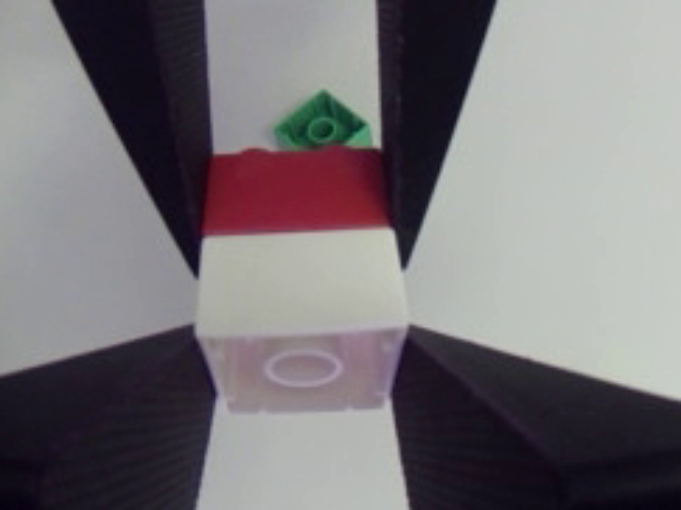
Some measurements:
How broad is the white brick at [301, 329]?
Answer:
3.4 cm
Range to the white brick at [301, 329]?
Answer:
9.9 cm
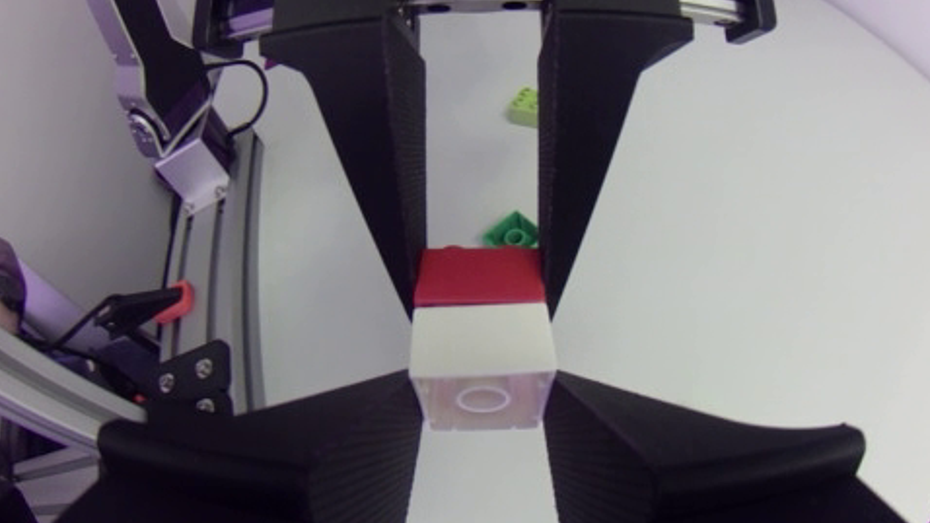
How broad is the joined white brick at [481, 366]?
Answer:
3.4 cm
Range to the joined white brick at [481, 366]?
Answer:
10.2 cm
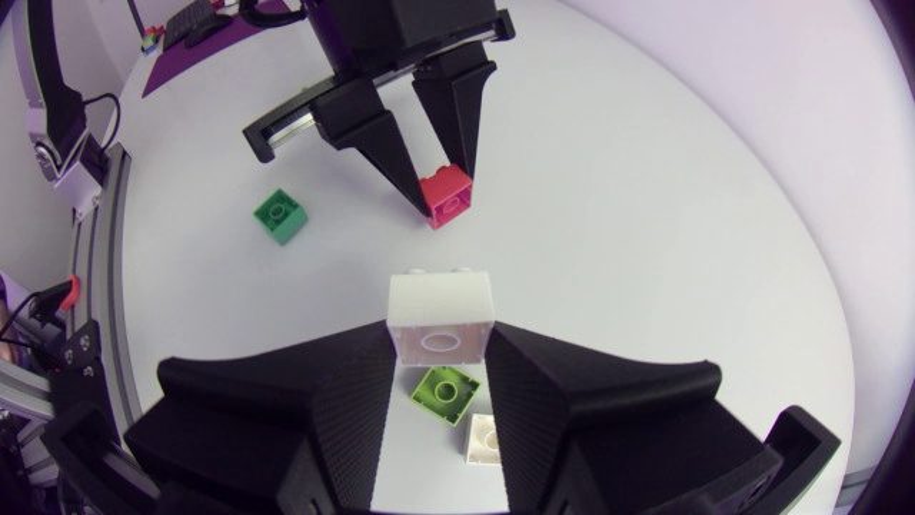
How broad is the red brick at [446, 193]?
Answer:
3.2 cm
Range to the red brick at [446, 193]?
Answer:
19.5 cm
